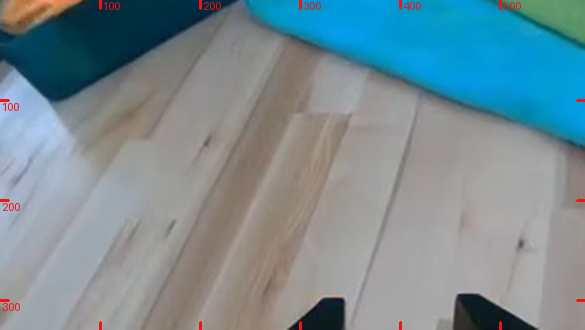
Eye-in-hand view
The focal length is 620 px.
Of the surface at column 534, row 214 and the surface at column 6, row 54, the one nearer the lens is the surface at column 534, row 214.
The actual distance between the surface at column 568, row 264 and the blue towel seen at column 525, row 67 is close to 15 cm.
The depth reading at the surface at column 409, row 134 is 39 cm.
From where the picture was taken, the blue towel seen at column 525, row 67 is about 39 cm away.
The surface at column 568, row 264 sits 29 cm from the camera.
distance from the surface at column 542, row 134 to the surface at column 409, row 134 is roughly 8 cm
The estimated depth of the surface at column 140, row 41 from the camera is 54 cm.
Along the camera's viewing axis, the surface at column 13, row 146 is 53 cm out.
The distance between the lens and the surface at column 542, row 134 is 35 cm.
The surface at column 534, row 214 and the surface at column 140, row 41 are 36 cm apart.
